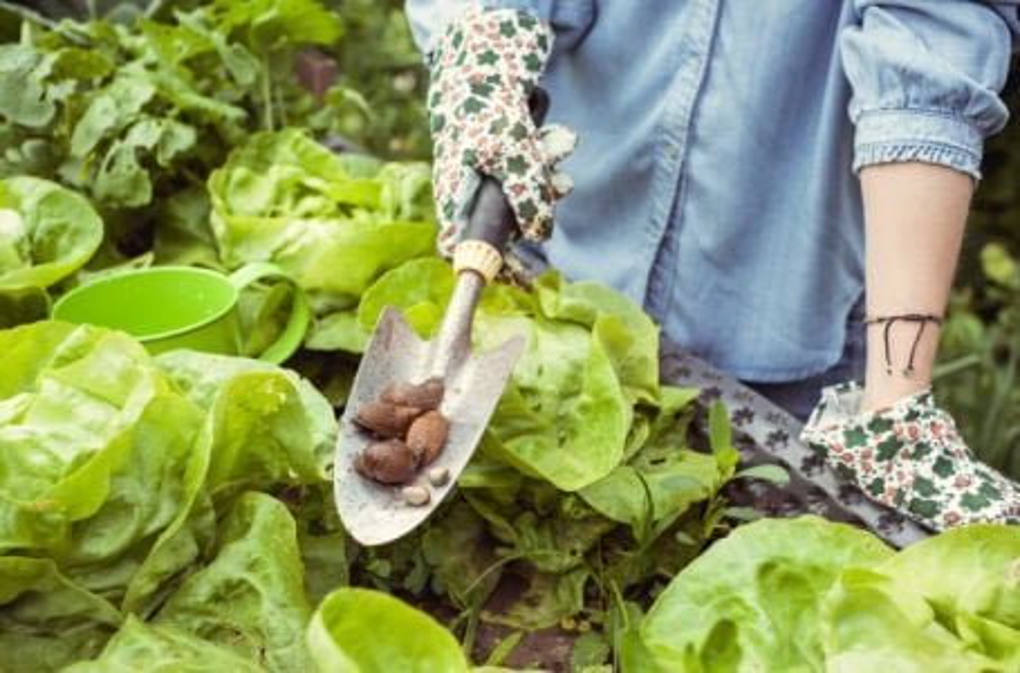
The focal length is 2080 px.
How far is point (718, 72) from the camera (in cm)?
138.0
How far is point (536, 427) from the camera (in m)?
1.184
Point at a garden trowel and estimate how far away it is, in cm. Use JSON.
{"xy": [429, 364], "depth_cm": 118.8}
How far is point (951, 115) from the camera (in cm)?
121.0
